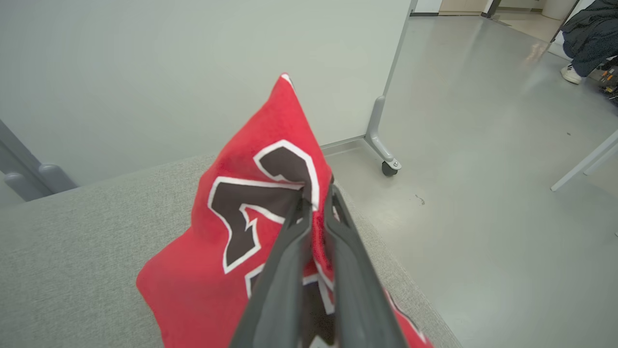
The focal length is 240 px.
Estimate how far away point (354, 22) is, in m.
0.644
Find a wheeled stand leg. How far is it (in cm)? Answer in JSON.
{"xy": [391, 166], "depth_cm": 90.6}
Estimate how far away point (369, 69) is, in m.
0.776
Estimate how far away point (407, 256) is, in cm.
71.1
